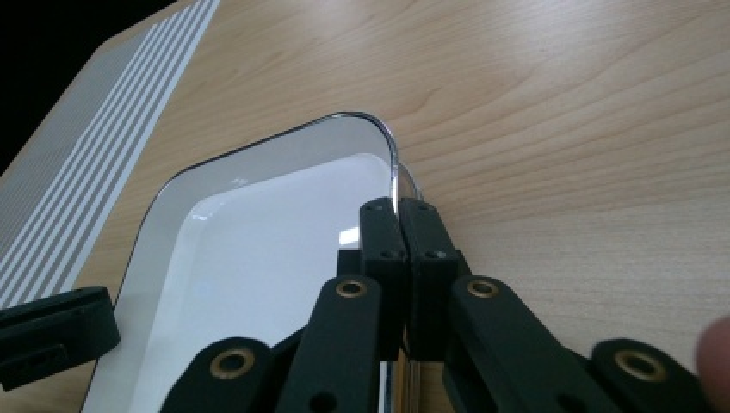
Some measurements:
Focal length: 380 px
I'd like the distance from the camera to the spot at pixel (x=74, y=133). [centimetres] Format: JSON -> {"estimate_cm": 44.9}
Say the depth of the tray at (x=257, y=258). [centimetres] Format: JSON -> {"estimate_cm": 18.7}
How much farther off is the spot at pixel (x=159, y=123) than the spot at pixel (x=117, y=288) (centimetres)? Format: JSON -> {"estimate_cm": 10.4}
Is the spot at pixel (x=112, y=119) or is the spot at pixel (x=374, y=255) the farther one from the camera? Format: JSON -> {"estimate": "spot at pixel (x=112, y=119)"}
Give the depth of the spot at pixel (x=457, y=264) relative to the camera. [centimetres] Format: JSON -> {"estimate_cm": 7.6}
If I drew a straight line from the tray at (x=257, y=258) to the spot at pixel (x=457, y=264), how long would it be (centimetres)? Format: JSON -> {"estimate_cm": 13.3}
The spot at pixel (x=346, y=286) — depth (centimetres)? Format: JSON -> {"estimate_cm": 7.2}
